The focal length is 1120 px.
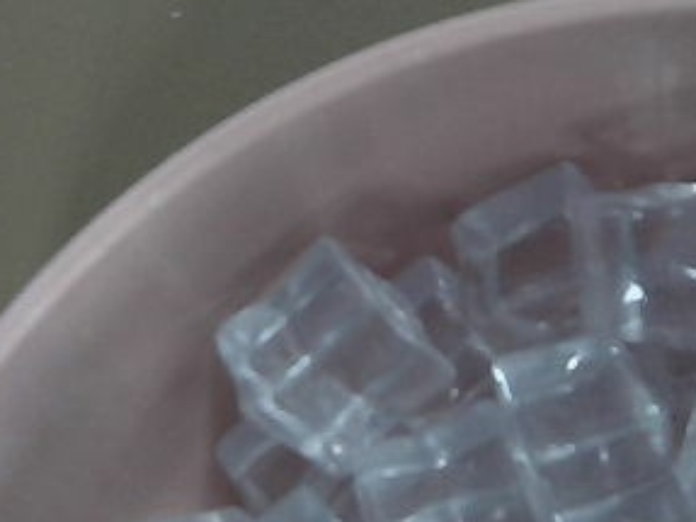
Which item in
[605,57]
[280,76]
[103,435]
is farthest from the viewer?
[280,76]

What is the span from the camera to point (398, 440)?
0.161m

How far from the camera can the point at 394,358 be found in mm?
158

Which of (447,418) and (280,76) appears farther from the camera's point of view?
(280,76)

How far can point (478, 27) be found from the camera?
0.398ft

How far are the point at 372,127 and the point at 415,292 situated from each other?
0.034 m

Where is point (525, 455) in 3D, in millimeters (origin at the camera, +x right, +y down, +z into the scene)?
(25, 27, 159)

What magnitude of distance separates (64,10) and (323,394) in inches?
4.44

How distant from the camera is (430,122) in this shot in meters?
0.136

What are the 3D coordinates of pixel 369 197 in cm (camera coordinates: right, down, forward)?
(0.3, -0.8, 14.9)

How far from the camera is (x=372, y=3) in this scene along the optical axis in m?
0.221

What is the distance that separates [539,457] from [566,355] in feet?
0.049

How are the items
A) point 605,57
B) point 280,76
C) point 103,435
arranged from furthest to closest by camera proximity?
1. point 280,76
2. point 103,435
3. point 605,57

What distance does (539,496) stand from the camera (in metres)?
0.158

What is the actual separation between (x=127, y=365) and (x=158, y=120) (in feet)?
0.286

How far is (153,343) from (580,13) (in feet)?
0.233

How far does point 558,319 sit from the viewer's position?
158 mm

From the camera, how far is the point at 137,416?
0.159m

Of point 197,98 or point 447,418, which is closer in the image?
point 447,418

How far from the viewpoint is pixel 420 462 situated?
161 millimetres

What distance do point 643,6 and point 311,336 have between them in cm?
6.7

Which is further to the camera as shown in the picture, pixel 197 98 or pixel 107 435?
pixel 197 98

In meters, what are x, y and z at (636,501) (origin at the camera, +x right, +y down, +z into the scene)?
(0.040, 0.034, 0.157)
